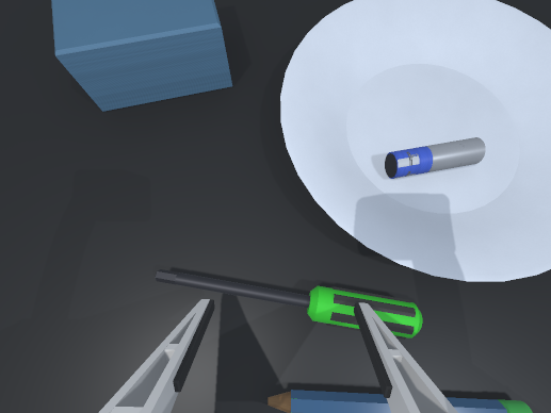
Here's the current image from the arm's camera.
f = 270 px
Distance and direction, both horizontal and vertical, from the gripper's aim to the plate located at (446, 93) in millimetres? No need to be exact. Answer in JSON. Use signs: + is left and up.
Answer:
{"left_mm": -100, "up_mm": 92}
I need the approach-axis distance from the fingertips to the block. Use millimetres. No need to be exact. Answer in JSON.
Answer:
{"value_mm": 61}
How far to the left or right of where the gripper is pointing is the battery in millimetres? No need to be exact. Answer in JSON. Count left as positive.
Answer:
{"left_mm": -78}
